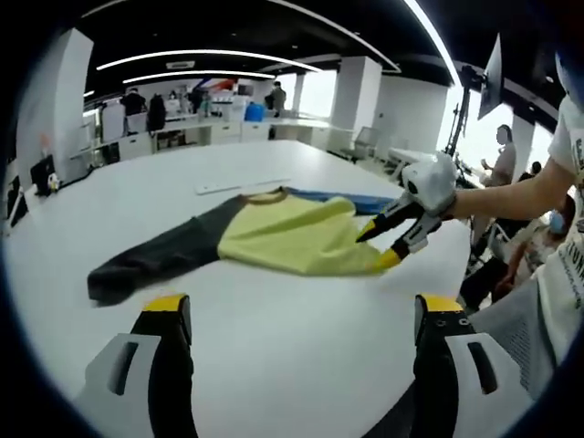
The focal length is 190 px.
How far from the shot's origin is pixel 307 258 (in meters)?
0.319

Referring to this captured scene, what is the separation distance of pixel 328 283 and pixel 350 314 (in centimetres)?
6.3

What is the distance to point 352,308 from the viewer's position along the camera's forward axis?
24.6cm

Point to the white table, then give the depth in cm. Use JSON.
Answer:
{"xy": [273, 365], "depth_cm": 16.7}

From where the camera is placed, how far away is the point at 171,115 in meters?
4.097

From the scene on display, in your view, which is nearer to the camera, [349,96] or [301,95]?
[349,96]

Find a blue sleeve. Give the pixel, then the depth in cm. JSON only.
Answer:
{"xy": [369, 204], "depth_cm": 51.2}

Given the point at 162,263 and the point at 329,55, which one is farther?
the point at 329,55

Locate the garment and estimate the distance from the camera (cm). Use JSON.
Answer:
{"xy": [288, 238], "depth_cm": 35.7}

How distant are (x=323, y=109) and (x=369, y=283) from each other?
18.134ft

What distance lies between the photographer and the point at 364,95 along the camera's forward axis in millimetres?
3482

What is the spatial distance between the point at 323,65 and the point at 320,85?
679 mm

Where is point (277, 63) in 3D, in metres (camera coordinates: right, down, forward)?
(-0.738, -4.948, 4.814)

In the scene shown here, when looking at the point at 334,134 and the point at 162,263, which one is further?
the point at 334,134

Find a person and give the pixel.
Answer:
(556, 275)

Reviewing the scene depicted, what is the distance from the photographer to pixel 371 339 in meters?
0.202

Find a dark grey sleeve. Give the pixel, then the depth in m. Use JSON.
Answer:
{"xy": [151, 259], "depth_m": 0.242}

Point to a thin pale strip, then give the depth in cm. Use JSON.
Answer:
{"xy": [234, 187], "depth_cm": 52.3}

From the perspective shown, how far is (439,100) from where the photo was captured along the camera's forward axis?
2992 mm

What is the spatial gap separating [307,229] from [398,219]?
0.570 ft

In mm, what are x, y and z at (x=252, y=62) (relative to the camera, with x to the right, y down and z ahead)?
(-1562, -4965, 4662)

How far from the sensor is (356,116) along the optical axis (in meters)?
3.654

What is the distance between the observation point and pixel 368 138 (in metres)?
3.180
